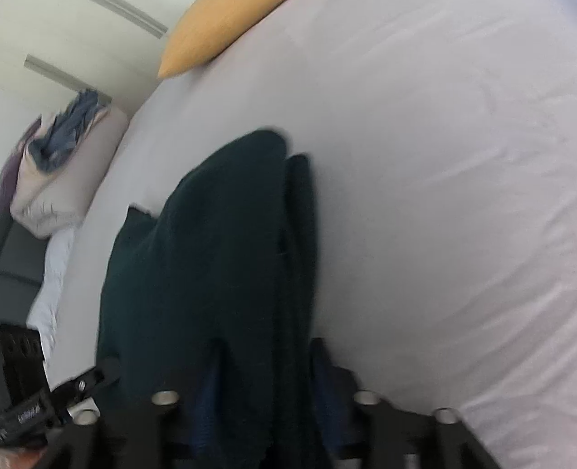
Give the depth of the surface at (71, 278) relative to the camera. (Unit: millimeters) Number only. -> 751
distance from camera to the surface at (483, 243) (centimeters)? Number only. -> 6.9
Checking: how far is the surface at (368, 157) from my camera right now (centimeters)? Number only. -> 11.2
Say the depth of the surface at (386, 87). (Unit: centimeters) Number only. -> 12.2
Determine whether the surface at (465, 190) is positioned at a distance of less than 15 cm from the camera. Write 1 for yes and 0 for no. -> 1
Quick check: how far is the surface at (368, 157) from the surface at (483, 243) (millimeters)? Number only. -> 59
